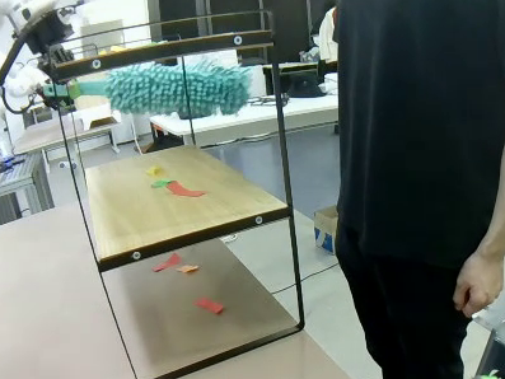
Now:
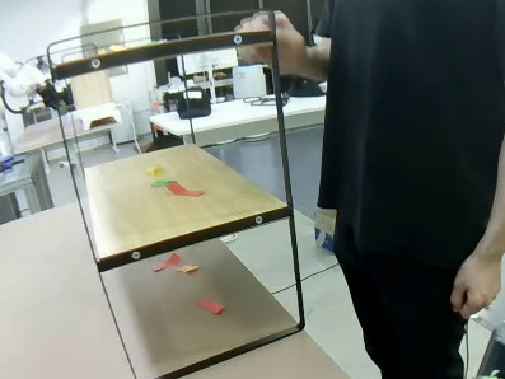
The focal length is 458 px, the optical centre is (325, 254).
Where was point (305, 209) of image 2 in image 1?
[305, 209]
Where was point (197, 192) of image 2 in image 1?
[198, 192]
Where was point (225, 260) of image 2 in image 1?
[226, 260]
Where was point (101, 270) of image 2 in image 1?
[101, 270]
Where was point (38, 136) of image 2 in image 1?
[39, 136]
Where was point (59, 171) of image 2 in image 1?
[59, 171]
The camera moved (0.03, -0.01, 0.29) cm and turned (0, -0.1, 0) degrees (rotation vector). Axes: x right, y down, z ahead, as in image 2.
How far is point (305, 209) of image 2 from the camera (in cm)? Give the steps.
Match in image 1: (305, 209)
Lens distortion: small
Corrected for the turn = (305, 209) rotated by (0, 0.1, 0) degrees = (306, 209)
Parallax in x = 306 - 305 = 1 px, too small to triangulate
Depth ≈ 311.8 cm
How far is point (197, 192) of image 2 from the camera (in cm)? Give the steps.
Match in image 1: (198, 192)
Lens distortion: small
Corrected for the turn = (198, 192) rotated by (0, 0.1, 0) degrees = (199, 192)
Parallax in x = 199 - 197 = 2 px, too small to triangulate
Depth ≈ 54.0 cm
